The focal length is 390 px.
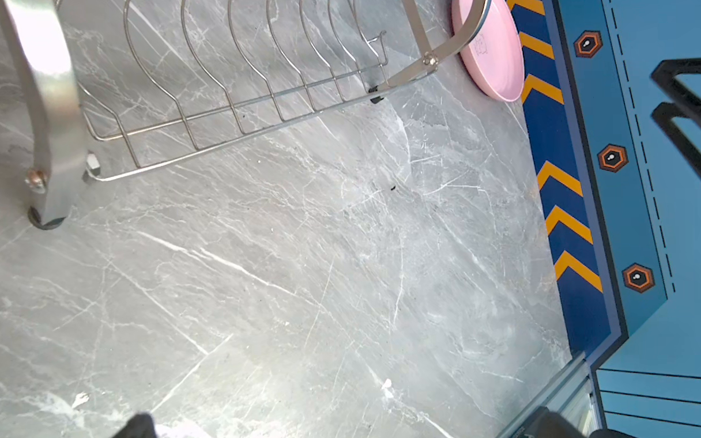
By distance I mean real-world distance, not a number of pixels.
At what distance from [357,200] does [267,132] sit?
4.27 inches

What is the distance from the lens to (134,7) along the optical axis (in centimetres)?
26.3

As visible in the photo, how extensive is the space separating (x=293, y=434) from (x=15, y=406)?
17.3cm

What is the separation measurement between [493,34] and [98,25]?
1.954 feet

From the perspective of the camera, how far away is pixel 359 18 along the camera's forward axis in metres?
0.426

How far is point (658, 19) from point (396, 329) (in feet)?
2.126

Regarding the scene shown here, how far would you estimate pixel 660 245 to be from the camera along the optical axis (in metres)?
0.641

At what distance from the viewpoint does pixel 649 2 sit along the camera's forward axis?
629 mm

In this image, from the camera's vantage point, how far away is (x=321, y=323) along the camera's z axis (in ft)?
1.080

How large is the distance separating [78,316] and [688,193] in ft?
2.612

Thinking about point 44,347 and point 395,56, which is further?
point 395,56

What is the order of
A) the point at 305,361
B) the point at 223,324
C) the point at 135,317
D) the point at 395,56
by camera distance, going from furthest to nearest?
the point at 395,56, the point at 305,361, the point at 223,324, the point at 135,317

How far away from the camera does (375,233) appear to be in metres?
0.390

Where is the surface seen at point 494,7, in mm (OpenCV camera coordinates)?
(240, -331, 645)

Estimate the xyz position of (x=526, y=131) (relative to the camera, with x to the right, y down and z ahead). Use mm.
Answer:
(317, -148, 702)

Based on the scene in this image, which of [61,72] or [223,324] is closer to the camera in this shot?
[61,72]

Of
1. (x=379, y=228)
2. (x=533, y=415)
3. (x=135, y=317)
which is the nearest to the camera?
(x=135, y=317)

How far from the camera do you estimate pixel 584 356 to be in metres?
0.722

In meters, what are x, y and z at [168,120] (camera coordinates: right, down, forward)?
(-0.126, -0.064, 0.266)

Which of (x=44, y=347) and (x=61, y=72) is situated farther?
(x=44, y=347)

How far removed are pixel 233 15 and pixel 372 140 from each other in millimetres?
171

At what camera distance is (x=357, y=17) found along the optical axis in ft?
1.391

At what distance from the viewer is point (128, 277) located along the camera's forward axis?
0.775ft
